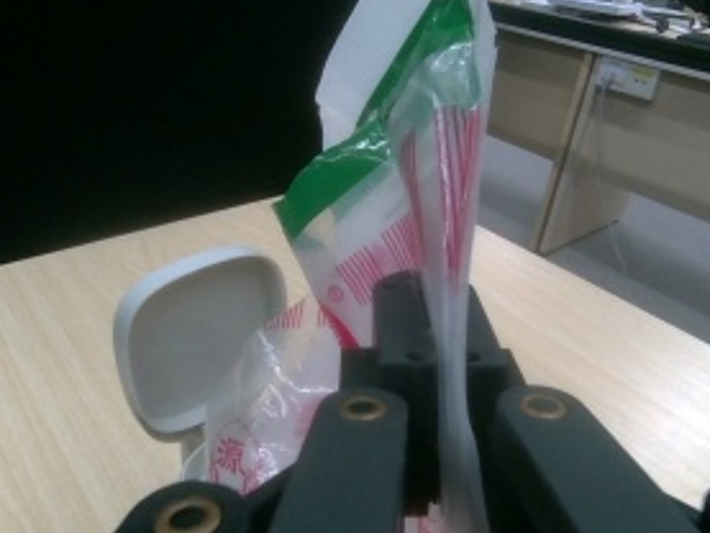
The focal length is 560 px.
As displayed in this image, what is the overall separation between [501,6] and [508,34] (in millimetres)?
123

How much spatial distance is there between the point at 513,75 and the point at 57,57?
151.3 centimetres

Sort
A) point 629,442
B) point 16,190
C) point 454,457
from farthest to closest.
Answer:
point 16,190 → point 629,442 → point 454,457

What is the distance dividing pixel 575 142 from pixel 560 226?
0.330 m

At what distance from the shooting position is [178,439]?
0.242 m

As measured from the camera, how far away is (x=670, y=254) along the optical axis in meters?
2.092

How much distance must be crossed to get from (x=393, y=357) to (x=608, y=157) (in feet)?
6.101

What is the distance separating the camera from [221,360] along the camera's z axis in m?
0.246

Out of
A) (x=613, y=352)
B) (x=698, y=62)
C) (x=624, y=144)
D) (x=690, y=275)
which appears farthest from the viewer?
(x=690, y=275)

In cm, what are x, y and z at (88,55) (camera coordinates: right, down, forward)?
(-35.0, -27.8, 74.0)

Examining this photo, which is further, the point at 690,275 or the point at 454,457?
the point at 690,275

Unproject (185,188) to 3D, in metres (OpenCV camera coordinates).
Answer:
(-0.272, -0.126, 0.907)

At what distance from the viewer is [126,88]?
30.97 inches

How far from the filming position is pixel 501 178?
2505 millimetres

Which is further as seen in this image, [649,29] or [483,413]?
[649,29]

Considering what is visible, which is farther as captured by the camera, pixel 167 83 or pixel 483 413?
pixel 167 83

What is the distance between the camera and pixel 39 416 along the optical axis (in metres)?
0.375

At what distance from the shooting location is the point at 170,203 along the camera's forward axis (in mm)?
901

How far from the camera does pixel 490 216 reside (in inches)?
88.02

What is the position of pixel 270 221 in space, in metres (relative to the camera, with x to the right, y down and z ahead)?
(-0.096, -0.051, 0.637)

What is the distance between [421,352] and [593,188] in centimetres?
211.9

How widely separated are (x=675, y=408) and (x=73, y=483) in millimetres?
432

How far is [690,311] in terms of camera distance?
5.829 feet
